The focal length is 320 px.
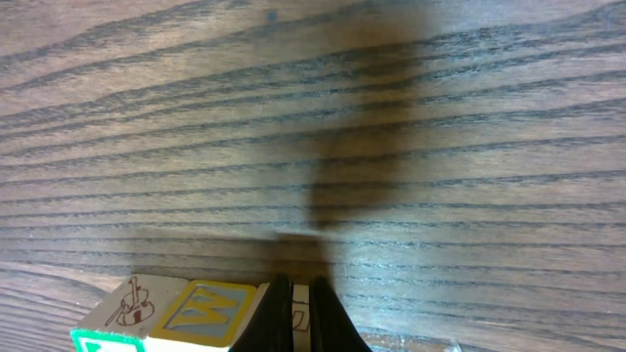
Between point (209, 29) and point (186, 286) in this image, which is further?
point (186, 286)

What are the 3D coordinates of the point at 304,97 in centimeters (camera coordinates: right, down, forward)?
(-0.2, -2.4, 9.7)

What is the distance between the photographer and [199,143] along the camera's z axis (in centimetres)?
11.0

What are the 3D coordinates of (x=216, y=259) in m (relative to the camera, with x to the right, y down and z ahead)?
(-0.037, 0.034, 0.126)

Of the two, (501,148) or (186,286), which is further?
(186,286)

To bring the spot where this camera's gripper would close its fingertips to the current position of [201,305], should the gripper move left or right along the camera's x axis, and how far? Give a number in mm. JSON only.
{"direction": "left", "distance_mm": 41}

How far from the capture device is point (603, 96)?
82mm

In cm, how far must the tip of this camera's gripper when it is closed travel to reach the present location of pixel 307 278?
2.6

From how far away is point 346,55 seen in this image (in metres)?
0.09

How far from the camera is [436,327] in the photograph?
0.12m

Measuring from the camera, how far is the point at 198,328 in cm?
10.8

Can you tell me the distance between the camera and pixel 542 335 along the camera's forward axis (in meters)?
0.11

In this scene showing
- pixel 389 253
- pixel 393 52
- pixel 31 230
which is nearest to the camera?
pixel 393 52

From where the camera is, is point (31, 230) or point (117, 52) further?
point (31, 230)

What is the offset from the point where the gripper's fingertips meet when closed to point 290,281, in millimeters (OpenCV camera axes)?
(-7, 6, 28)

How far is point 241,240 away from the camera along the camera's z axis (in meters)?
0.12

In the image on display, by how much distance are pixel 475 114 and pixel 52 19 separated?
138 millimetres

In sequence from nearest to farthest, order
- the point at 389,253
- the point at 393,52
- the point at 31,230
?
the point at 393,52, the point at 389,253, the point at 31,230

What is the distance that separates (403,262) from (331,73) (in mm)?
68

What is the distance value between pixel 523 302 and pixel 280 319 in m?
0.09

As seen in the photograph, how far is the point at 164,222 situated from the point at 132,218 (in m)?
0.01

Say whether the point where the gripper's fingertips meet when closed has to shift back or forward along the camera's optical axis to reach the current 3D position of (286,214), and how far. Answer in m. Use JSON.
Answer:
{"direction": "forward", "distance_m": 0.018}

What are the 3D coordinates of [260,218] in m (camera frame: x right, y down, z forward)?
(-0.018, 0.016, 0.115)

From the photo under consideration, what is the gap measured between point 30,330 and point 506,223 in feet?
0.76

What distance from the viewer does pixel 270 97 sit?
9.9cm

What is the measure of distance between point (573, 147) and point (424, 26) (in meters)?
0.05

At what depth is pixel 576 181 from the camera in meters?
0.09
